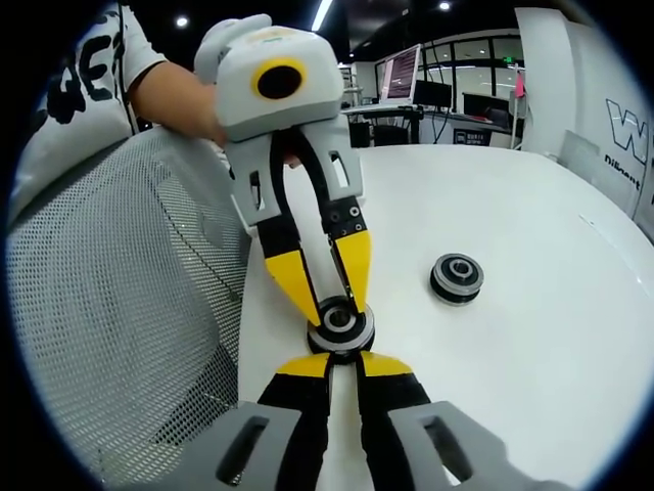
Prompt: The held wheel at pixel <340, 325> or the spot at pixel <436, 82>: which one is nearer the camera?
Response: the held wheel at pixel <340, 325>

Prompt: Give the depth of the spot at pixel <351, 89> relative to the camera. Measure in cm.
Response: 308 cm

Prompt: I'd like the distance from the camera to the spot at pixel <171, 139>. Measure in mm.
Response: 181 mm

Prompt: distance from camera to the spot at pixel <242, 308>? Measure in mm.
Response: 167 mm

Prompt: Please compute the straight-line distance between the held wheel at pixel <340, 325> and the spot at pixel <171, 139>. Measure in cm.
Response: 28 cm

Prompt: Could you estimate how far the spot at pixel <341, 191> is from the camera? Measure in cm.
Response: 12 cm

